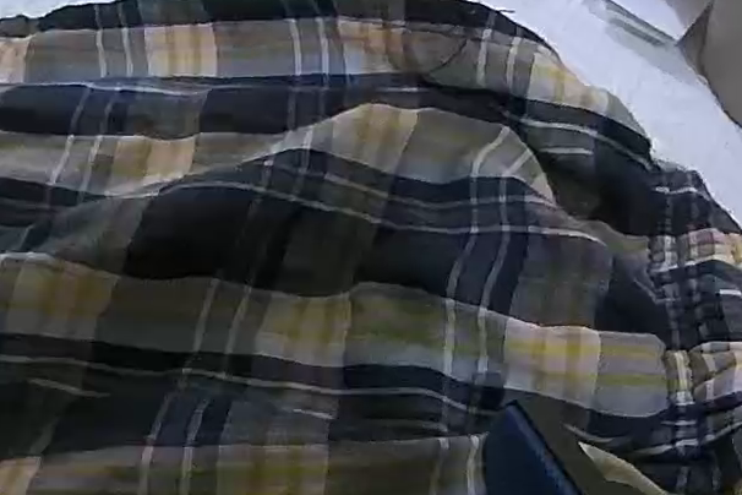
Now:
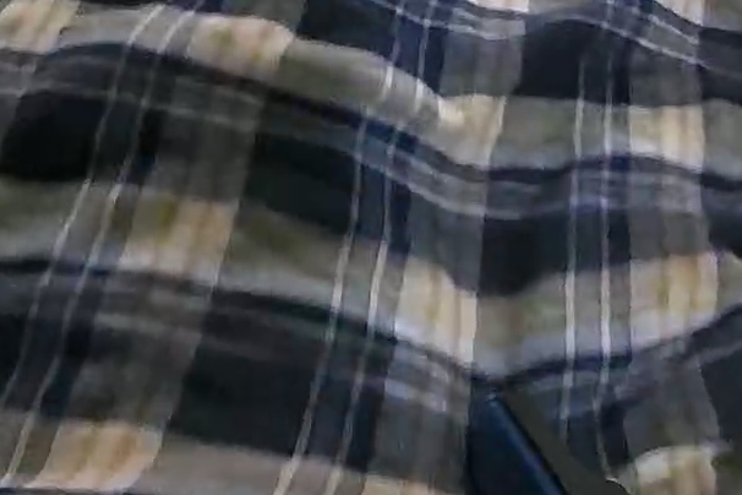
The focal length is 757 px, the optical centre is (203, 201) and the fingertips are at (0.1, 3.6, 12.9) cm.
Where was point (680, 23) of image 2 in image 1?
[366, 176]
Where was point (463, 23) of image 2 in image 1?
[100, 223]
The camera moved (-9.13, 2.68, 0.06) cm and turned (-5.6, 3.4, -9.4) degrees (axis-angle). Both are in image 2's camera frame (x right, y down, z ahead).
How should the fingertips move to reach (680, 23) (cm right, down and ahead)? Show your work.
Match in image 1: (366, 176)
Lens distortion: too large to triangulate
Depth by eye ≈ 14.0 cm
Right of the camera ≈ 10.6 cm
Down from the camera ≈ -3.9 cm
Offset = (right, down, depth) - fingertips = (10.6, -3.9, 14.0) - (0.1, 3.6, 12.9) = (10.5, -7.5, 1.1) cm
Would closing now pinch that exact spot? no
